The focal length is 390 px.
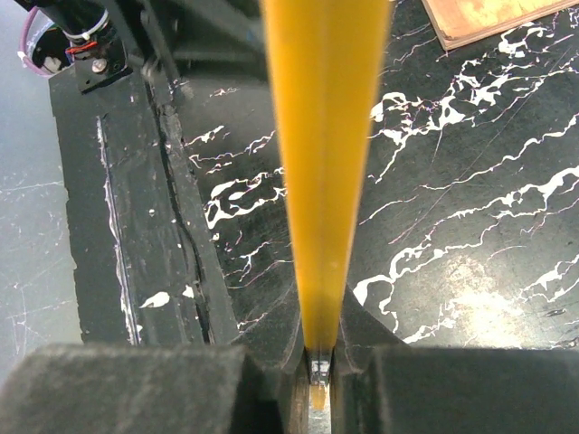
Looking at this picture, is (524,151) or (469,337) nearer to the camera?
(469,337)

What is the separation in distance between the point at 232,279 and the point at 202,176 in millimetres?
112

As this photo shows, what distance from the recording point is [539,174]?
291 millimetres

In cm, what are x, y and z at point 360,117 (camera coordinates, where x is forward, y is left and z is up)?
(4.8, -0.9, 1.2)

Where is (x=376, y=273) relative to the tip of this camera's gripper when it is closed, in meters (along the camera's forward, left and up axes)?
(0.163, -0.059, -0.025)

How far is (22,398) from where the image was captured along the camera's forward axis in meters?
0.032

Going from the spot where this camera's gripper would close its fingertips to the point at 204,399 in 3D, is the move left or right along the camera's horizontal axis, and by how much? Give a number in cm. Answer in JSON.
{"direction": "left", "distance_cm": 1.8}

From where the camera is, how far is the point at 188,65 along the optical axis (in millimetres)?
244

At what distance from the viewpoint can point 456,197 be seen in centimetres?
30.8

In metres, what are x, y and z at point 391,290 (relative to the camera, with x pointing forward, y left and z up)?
(0.303, -0.081, -0.058)

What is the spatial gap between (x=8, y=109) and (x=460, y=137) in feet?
1.797

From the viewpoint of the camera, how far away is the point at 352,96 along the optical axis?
0.046 metres

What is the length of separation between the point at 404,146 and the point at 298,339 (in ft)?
0.936

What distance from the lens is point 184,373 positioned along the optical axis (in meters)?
0.033

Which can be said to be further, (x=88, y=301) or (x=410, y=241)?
(x=88, y=301)

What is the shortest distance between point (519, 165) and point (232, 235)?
0.253 meters

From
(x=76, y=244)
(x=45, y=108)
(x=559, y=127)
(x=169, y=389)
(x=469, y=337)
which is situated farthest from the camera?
(x=45, y=108)

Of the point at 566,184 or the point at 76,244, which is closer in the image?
the point at 566,184

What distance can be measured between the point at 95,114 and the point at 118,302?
228mm

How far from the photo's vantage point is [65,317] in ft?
1.309

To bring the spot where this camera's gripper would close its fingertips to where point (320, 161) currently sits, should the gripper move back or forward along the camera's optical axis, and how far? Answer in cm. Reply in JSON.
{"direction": "back", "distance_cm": 9.5}

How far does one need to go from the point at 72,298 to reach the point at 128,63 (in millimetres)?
271

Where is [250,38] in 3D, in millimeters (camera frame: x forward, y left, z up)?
(215, 21, 96)

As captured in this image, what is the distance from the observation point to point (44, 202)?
457 mm

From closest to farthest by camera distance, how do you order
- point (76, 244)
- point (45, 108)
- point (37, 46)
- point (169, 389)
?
point (169, 389) < point (76, 244) < point (45, 108) < point (37, 46)

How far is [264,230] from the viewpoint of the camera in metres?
0.357

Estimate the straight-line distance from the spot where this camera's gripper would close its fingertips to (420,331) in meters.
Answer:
0.176
